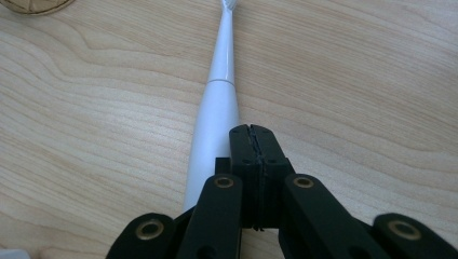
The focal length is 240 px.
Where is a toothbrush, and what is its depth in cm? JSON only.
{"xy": [218, 103], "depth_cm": 11.0}
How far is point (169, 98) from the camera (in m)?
0.145
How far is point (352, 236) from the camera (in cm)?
5.0
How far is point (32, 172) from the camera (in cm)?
13.4
